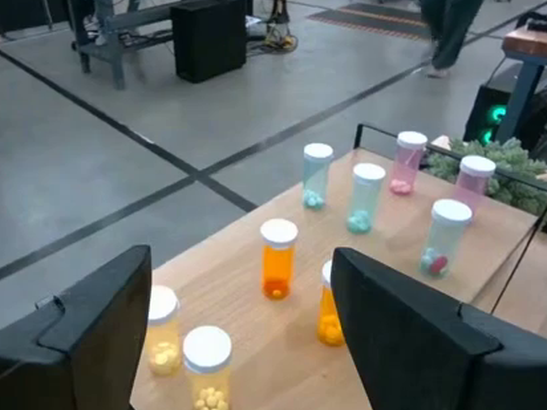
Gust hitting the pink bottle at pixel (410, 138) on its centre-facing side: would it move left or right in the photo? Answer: right
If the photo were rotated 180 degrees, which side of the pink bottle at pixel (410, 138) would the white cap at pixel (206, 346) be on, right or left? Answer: right
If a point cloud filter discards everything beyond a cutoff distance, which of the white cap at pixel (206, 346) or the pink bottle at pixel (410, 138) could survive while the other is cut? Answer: the white cap
